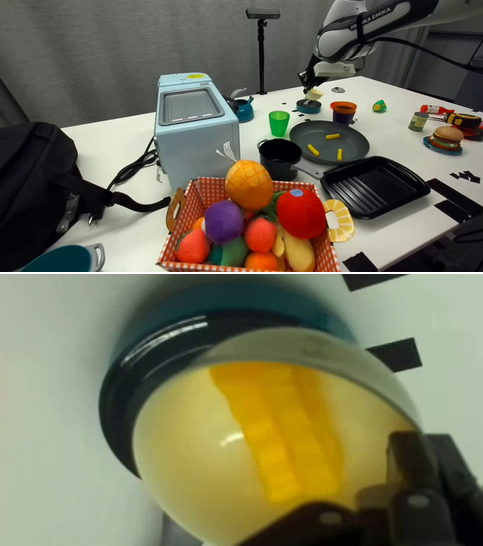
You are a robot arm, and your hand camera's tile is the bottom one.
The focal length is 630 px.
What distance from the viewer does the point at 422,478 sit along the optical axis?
0.137 m

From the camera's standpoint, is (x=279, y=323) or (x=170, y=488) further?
(x=279, y=323)

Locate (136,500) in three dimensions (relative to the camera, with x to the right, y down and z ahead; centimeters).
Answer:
(-5.5, 4.9, 34.6)

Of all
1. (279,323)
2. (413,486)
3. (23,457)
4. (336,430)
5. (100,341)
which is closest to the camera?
(413,486)

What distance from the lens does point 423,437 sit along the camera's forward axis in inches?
6.24

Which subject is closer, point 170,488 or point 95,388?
point 170,488

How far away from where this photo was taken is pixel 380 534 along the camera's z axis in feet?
0.405

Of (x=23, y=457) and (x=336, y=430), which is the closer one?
(x=336, y=430)

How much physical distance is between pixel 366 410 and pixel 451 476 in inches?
1.60

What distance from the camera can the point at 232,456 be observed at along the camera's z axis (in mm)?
192

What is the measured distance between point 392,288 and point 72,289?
129mm

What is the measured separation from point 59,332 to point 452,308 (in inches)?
6.55

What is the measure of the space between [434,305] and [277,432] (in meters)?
0.118

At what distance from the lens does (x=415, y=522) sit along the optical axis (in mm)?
117

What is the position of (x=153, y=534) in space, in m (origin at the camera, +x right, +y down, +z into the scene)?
(-0.050, 0.071, 0.368)

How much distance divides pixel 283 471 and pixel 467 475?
6.3 centimetres

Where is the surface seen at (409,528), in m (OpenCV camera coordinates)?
(0.031, 0.022, 0.114)

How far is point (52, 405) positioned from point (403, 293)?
165 mm

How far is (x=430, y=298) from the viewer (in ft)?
0.854

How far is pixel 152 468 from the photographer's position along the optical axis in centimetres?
18.7

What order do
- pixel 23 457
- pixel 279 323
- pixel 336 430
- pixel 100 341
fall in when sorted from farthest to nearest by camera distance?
pixel 23 457, pixel 100 341, pixel 279 323, pixel 336 430

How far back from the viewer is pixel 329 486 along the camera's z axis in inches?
7.49

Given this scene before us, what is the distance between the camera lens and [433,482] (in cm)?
13.5
